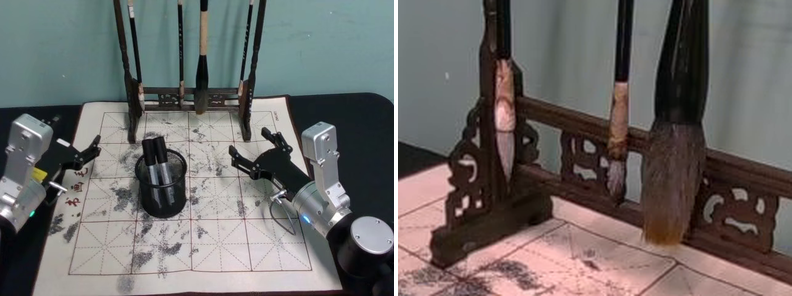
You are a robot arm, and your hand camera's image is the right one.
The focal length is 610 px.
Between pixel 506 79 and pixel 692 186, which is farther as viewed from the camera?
pixel 506 79

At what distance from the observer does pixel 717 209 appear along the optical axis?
0.318 metres

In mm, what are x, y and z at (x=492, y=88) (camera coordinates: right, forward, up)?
(-63, 389, 37)

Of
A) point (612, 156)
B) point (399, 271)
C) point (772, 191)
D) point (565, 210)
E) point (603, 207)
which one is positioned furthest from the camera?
point (565, 210)

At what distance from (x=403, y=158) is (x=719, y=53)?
31.6 centimetres

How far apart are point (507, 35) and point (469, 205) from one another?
11.9cm

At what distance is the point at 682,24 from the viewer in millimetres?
278

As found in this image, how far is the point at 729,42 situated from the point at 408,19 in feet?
1.053

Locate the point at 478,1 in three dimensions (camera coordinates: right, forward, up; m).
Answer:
(-0.097, 0.531, 0.124)

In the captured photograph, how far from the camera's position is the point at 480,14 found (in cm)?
53.4

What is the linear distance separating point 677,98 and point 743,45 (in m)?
0.137

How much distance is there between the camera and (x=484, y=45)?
39.0 cm

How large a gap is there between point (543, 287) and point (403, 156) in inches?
10.25

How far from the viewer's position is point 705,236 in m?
0.321

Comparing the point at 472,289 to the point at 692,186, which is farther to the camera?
the point at 472,289

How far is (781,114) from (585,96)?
6.41 inches

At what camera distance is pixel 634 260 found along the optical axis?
1.353 feet

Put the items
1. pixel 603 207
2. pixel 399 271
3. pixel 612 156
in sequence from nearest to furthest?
pixel 612 156 < pixel 603 207 < pixel 399 271

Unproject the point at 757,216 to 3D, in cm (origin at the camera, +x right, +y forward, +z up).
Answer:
(8.4, 30.4, -3.5)

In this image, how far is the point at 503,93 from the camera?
37.2 centimetres

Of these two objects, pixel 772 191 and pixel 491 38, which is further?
pixel 491 38

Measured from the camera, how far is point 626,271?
397mm

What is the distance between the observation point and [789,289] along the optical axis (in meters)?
0.381
